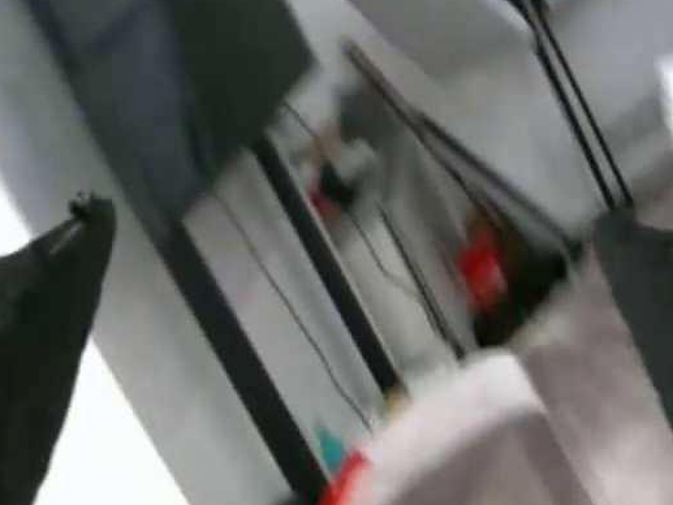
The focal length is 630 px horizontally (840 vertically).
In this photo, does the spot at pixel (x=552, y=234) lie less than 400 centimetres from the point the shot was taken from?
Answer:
Yes
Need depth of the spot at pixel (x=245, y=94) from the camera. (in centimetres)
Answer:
117.4 centimetres.
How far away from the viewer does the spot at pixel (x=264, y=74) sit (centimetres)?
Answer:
Close to 128.7 centimetres.
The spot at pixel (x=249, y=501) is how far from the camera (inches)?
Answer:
Around 40.3 inches.
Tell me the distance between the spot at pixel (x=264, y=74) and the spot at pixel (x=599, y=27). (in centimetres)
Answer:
Roughly 194.1 centimetres.
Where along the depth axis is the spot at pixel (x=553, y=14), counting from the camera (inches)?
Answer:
I'd estimate 102.9 inches.
